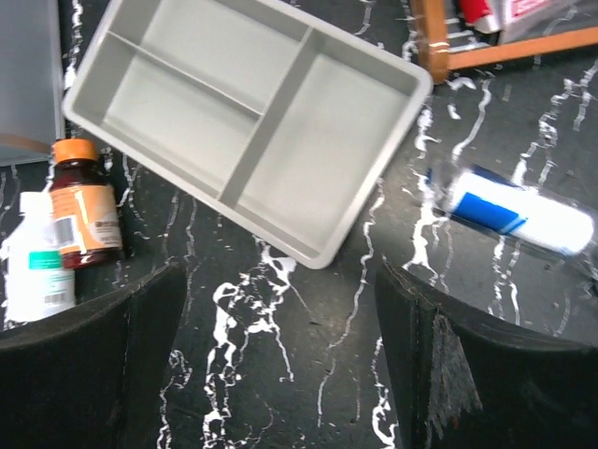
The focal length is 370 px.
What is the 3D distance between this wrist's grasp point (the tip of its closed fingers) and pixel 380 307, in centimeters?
4.2

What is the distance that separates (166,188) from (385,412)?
24.0 cm

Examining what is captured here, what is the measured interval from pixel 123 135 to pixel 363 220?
0.678 feet

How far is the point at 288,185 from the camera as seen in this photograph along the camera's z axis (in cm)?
27.6

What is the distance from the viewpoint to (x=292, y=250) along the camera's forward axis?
0.242 metres

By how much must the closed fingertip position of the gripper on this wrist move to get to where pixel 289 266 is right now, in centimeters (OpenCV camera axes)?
(0.0, 1.2, 12.9)

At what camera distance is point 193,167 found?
0.953 feet

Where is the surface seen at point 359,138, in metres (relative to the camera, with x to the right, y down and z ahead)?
(0.043, -0.064, 0.266)

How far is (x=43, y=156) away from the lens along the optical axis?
11.96 inches

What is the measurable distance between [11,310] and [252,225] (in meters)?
0.201

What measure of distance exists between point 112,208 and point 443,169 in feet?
0.820

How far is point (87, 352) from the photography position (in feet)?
0.256

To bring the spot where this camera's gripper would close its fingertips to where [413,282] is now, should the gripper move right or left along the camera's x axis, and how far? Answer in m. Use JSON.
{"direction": "right", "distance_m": 0.044}

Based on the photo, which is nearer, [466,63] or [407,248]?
[466,63]

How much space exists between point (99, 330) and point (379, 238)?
0.209m

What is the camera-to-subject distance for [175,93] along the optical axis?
0.964ft

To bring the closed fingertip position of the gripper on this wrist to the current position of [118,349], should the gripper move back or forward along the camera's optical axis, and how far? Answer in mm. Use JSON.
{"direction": "back", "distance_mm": 58}

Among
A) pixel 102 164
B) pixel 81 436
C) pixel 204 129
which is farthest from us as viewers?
pixel 102 164

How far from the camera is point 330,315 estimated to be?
27.2 cm

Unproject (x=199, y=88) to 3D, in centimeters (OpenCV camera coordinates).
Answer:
(-7.9, -11.0, 28.9)

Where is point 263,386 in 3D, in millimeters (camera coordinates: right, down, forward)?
(-28, 123, 283)

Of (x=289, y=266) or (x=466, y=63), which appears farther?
(x=289, y=266)

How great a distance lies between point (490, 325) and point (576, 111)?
0.233 metres

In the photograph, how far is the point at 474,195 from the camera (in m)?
0.224

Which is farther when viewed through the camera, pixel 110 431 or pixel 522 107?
pixel 522 107

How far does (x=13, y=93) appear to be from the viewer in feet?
0.890

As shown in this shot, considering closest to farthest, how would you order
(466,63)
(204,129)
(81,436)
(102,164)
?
1. (81,436)
2. (466,63)
3. (204,129)
4. (102,164)
